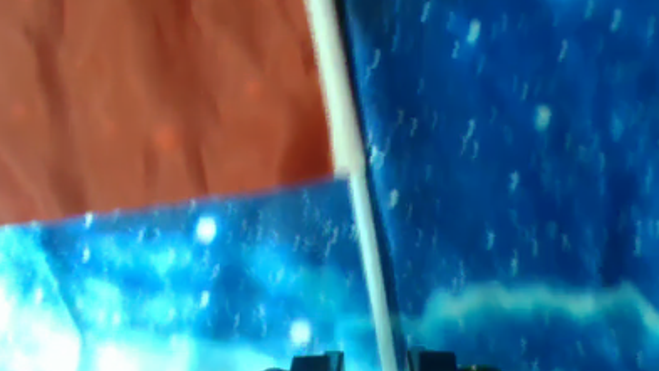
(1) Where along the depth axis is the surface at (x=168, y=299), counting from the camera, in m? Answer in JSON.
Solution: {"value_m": 0.295}
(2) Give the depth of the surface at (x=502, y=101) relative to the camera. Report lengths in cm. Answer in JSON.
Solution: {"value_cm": 25.7}
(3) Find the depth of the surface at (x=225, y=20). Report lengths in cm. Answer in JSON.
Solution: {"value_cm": 27.6}
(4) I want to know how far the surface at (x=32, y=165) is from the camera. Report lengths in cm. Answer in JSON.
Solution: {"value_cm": 30.0}
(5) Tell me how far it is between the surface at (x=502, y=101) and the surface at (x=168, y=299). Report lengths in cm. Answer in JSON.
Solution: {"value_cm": 14.5}
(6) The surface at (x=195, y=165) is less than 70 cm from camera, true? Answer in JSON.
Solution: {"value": true}
